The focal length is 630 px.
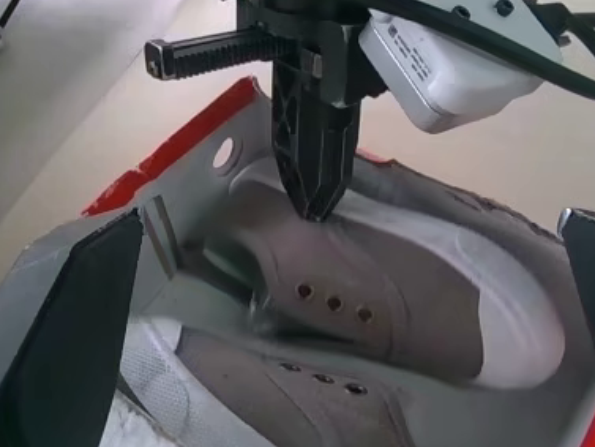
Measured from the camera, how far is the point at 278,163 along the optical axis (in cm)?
27.0

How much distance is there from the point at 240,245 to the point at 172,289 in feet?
0.143

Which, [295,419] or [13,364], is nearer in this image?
[13,364]

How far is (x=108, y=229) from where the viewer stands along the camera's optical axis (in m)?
0.091

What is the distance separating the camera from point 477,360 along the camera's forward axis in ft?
0.838

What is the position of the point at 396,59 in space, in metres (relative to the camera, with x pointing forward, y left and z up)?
(0.188, -0.030, 0.050)

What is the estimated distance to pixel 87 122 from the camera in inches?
14.74

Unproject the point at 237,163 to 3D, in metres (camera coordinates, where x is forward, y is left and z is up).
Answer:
(0.295, 0.028, 0.029)

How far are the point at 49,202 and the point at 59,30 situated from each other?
14.9 cm

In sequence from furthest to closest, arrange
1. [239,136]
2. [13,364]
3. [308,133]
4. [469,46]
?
[239,136] > [308,133] > [469,46] > [13,364]

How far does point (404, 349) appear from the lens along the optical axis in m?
0.260

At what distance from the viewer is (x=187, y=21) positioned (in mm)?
425

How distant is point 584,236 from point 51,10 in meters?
0.429

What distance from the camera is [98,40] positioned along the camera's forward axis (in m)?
0.416

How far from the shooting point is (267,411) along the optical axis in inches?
8.25

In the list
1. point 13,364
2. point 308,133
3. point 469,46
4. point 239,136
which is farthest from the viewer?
point 239,136

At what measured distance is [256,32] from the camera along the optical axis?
0.227 m

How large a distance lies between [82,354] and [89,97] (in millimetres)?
339

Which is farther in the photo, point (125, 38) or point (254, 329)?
point (125, 38)

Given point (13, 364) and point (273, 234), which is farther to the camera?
point (273, 234)

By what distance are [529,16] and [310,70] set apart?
0.078m

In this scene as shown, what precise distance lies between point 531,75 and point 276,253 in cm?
13.3

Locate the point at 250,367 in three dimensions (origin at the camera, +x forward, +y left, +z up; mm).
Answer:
(219, 16, -50)
